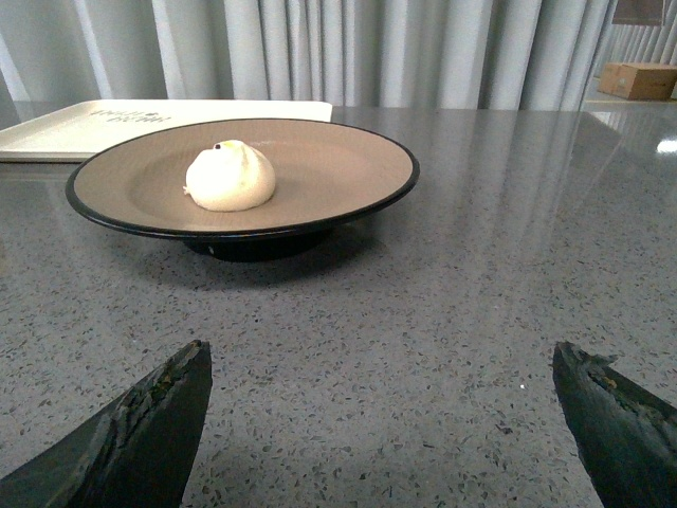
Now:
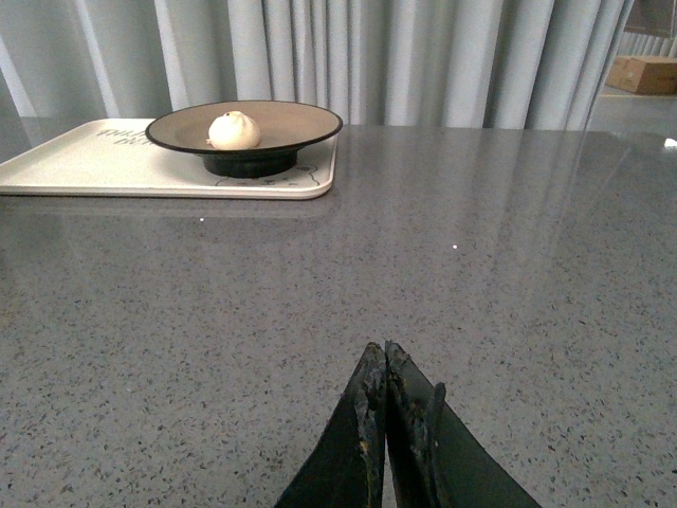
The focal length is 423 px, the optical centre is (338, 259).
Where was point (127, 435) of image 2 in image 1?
[110, 357]
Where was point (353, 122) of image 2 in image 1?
[348, 103]
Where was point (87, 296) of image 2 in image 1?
[74, 243]
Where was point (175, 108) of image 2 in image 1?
[169, 90]
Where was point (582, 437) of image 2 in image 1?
hidden
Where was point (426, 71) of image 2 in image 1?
[421, 55]
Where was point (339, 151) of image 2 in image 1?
hidden
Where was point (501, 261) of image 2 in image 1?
[498, 216]
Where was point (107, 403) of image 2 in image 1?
[91, 331]
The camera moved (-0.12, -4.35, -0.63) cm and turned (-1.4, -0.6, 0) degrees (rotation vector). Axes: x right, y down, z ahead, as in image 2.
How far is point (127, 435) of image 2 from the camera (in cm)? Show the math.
Match in image 1: (110, 357)
Lens distortion: small
Without the rotation = (110, 357) rotated by (1.4, 0.6, 0) degrees = (117, 346)
Parallax in y = 346 - 435 = -89 px
Pixels from centre = 346 - 259 = 87 px
Depth = (focal length · move down - pixels from centre · move ahead) / parallax = (423 · (-4.35) - 87 · (-0.63)) / (-89) = (-1840.05 - (-54.81)) / (-89) = -1785.24 / (-89) = 20.1 cm
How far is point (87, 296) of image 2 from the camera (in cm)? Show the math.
Match in image 1: (74, 243)
Lens distortion: small
Without the rotation = (74, 243) rotated by (1.4, 0.6, 0) degrees = (80, 233)
Parallax in y = 233 - 296 = -63 px
Pixels from centre = 233 - 259 = -26 px
Depth = (focal length · move down - pixels from centre · move ahead) / parallax = (423 · (-4.35) - (-26) · (-0.63)) / (-63) = (-1840.05 - 16.38) / (-63) = -1856.43 / (-63) = 29.5 cm
